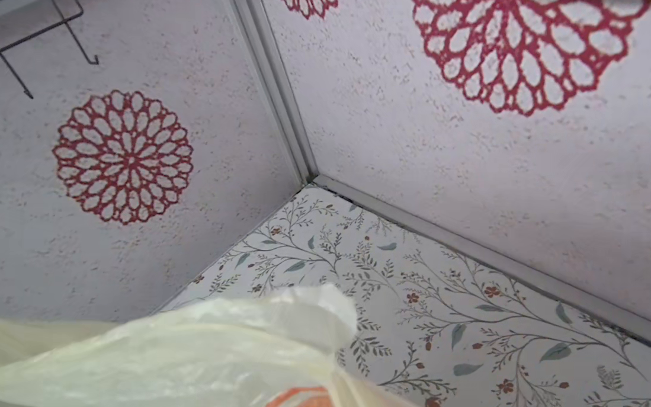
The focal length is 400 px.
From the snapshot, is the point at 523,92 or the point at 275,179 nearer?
the point at 523,92

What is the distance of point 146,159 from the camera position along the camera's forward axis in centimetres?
58.2

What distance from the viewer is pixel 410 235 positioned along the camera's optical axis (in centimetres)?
55.6

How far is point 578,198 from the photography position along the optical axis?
0.39m

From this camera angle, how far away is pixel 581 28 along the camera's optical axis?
1.032ft

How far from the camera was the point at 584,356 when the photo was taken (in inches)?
14.21

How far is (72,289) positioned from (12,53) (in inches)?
10.74

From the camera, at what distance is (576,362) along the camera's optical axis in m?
0.36

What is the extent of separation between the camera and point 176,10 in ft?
1.83

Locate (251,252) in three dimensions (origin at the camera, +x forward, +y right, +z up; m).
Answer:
(0.621, -0.111, -0.074)

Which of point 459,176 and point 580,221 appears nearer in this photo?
point 580,221

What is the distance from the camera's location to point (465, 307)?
44.4cm

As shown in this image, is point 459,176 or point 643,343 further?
point 459,176

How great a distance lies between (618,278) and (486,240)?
0.16m

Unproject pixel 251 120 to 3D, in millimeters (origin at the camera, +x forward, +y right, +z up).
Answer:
(665, -114, 118)

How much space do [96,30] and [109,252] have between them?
0.26m

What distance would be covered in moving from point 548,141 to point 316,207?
1.217 ft
